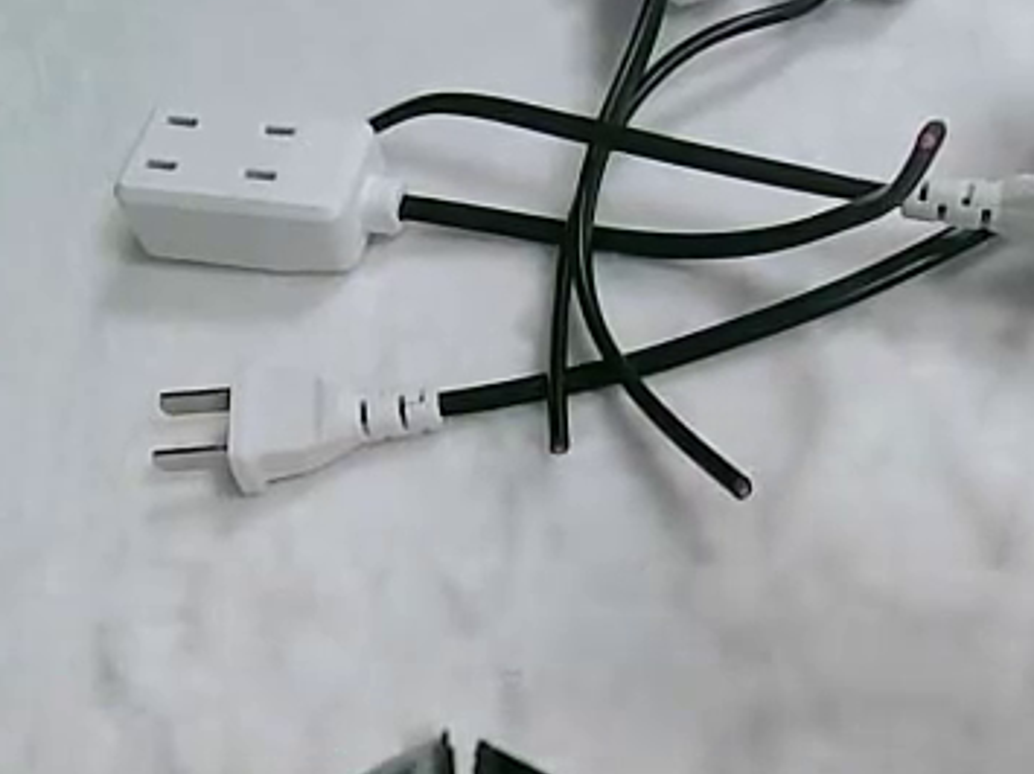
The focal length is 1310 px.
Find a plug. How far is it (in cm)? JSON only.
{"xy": [219, 187], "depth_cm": 25.6}
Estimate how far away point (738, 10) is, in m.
0.278
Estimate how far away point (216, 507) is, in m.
0.242
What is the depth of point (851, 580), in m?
0.210
